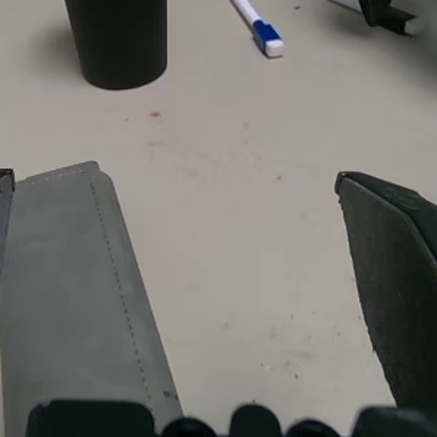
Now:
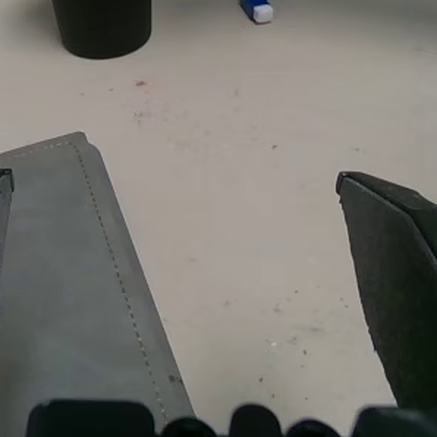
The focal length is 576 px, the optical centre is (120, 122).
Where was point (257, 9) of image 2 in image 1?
[269, 43]
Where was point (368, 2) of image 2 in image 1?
[378, 37]
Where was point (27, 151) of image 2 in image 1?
[44, 178]
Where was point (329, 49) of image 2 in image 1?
[337, 83]
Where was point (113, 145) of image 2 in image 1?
[126, 173]
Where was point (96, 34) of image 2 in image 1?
[113, 67]
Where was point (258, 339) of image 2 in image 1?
[254, 361]
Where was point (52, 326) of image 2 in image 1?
[59, 341]
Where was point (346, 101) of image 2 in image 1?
[351, 135]
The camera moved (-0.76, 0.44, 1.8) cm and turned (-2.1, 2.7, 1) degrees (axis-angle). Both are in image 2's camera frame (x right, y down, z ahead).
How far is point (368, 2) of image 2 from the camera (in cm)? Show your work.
Match in image 1: (378, 37)
Lens distortion: small
Without the rotation = (378, 37) rotated by (2.1, -2.7, -1) degrees = (346, 13)
Parallax in x = 346 − 368 = -22 px
Pixels from centre = 346 − 120 = 226 px
Depth = (focal length × move right − pixels from centre × move ahead) ÷ parallax = (576 × (-0.76) − 226 × 1.8) ÷ (-22) = (-437.76 − 406.8) ÷ (-22) = -844.56 ÷ (-22) = 38.4 cm
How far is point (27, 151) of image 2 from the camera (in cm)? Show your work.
Match in image 1: (44, 178)
Lens distortion: small
Without the rotation = (44, 178) rotated by (2.1, -2.7, -1) degrees = (17, 159)
Parallax in x = 17 − 27 = -10 px
Pixels from centre = 17 − 120 = -103 px
Depth = (focal length × move right − pixels from centre × move ahead) ÷ parallax = (576 × (-0.76) − (-103) × 1.8) ÷ (-10) = (-437.76 − (-185.4)) ÷ (-10) = -252.36 ÷ (-10) = 25.2 cm
